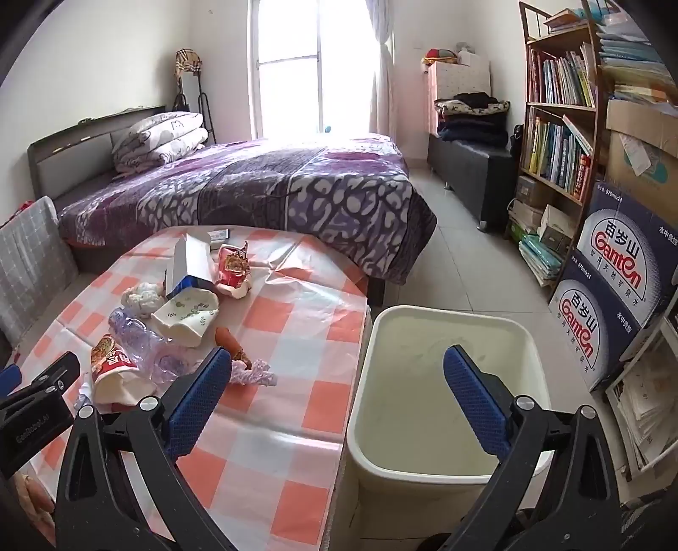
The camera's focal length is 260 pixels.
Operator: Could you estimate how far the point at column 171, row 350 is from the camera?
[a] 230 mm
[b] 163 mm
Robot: [a] 230 mm
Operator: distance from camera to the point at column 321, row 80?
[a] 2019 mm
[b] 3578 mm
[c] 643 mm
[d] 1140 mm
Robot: [a] 2019 mm
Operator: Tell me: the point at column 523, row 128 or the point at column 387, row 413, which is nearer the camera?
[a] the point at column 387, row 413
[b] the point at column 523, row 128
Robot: [a] the point at column 387, row 413
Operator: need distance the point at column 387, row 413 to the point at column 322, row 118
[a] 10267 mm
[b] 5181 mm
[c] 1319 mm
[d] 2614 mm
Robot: [d] 2614 mm
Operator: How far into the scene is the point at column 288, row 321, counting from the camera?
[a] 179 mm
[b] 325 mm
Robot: [b] 325 mm
